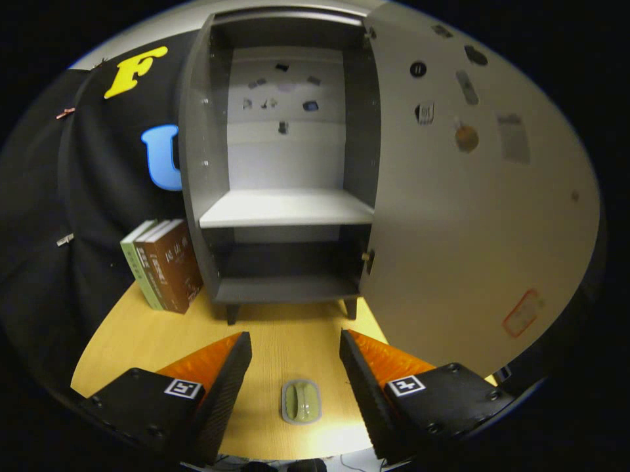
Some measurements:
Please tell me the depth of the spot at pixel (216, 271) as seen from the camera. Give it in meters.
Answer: 0.35 meters
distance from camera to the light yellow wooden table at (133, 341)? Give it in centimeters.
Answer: 27 centimeters
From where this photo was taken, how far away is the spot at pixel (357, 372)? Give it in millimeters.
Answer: 88 millimeters
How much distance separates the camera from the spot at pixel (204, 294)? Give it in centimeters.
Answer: 45 centimeters
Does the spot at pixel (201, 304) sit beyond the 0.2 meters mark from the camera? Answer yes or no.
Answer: Yes
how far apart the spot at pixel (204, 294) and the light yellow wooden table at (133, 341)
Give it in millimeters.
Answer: 229 millimeters
